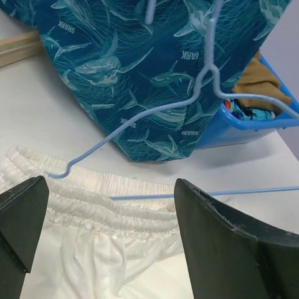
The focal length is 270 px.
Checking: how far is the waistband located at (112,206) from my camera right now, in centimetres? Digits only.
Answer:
31.4
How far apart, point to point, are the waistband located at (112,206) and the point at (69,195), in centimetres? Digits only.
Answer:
5.3
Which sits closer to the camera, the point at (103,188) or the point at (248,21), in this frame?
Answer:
point at (248,21)
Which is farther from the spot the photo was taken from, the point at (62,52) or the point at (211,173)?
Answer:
point at (211,173)
